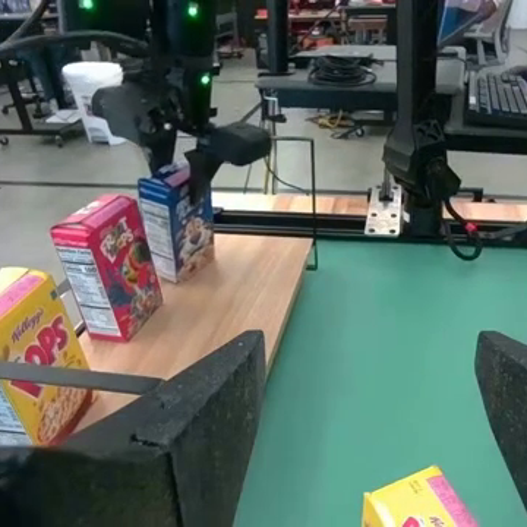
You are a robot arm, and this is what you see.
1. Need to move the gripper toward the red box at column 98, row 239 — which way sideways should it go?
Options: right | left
left
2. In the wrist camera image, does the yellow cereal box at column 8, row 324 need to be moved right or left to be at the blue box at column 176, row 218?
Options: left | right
right
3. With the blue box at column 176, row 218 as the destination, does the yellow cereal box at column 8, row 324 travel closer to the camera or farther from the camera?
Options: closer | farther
farther
